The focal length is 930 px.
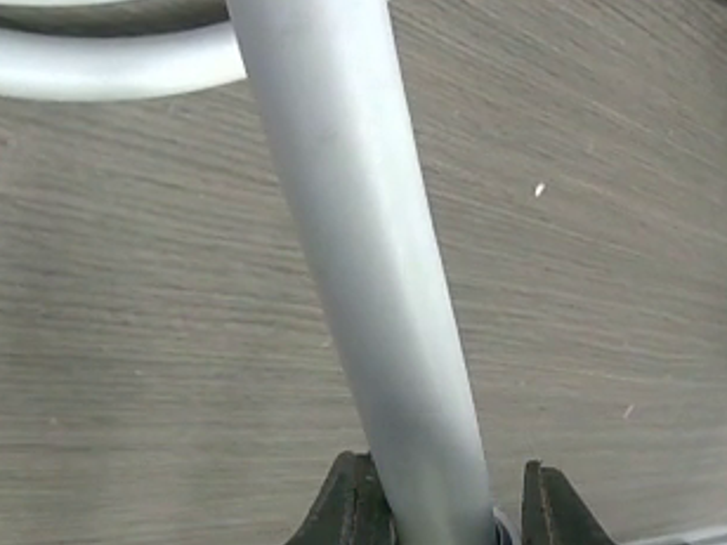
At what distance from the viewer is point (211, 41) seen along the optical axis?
0.23 m

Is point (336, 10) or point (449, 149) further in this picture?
point (449, 149)

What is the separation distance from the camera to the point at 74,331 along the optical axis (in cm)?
25.8

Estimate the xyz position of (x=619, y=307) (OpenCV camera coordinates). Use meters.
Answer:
(0.123, 0.017, 0.433)

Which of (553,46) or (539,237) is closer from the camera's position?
(553,46)

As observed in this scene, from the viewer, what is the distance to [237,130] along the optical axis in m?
0.26

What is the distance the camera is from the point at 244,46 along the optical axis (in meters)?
0.09

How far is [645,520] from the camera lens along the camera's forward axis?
575 mm

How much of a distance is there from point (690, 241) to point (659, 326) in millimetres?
49

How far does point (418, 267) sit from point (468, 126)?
0.22 meters

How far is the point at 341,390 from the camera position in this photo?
0.33m

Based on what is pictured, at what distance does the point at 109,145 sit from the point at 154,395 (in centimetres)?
8.0

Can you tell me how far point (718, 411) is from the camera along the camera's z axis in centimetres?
57.1

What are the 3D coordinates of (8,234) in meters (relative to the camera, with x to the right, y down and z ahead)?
(-0.084, -0.008, 0.236)

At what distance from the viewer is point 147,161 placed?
0.820 feet

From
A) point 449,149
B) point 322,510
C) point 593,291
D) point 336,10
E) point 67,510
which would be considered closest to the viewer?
point 336,10

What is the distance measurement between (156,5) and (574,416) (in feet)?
0.98

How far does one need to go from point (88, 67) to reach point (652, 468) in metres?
0.44

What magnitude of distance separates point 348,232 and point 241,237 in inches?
7.19

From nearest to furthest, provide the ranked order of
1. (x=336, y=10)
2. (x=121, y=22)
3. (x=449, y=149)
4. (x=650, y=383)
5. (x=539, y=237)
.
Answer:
(x=336, y=10)
(x=121, y=22)
(x=449, y=149)
(x=539, y=237)
(x=650, y=383)

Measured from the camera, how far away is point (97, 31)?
0.741ft

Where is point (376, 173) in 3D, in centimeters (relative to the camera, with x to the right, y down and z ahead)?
(0.2, -1.0, 9.7)

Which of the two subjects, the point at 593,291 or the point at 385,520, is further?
the point at 593,291
